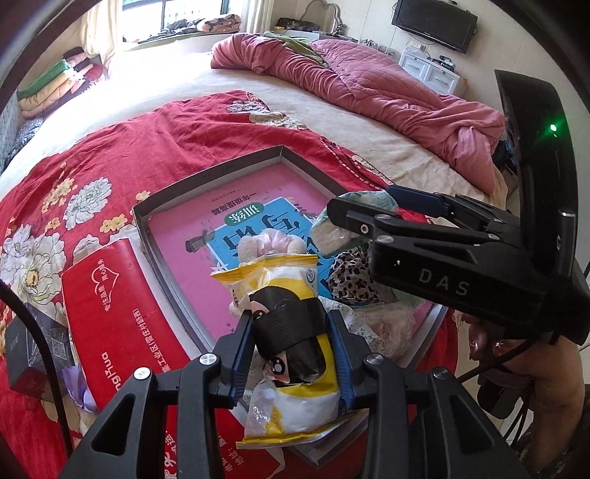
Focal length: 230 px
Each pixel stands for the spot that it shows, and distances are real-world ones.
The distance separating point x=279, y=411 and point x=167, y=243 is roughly 0.204 m.
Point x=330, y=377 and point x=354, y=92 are 0.679 m apart.
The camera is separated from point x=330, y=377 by 0.087 m.
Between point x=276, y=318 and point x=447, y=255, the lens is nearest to point x=447, y=255.
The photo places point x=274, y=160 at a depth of 0.311 m.
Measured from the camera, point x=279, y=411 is 0.079 m away.
